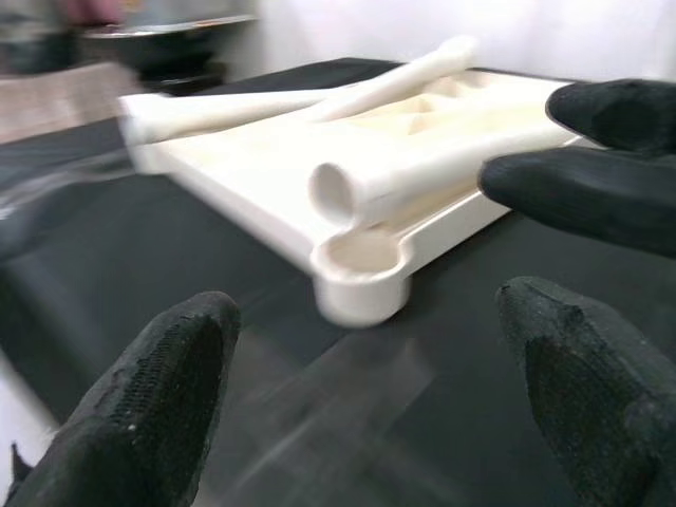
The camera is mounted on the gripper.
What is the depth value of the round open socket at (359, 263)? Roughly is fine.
26 cm
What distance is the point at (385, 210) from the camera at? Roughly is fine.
26 cm
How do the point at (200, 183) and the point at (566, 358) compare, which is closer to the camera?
The point at (566, 358)
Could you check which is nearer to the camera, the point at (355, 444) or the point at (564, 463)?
The point at (564, 463)
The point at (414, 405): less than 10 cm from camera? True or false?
False
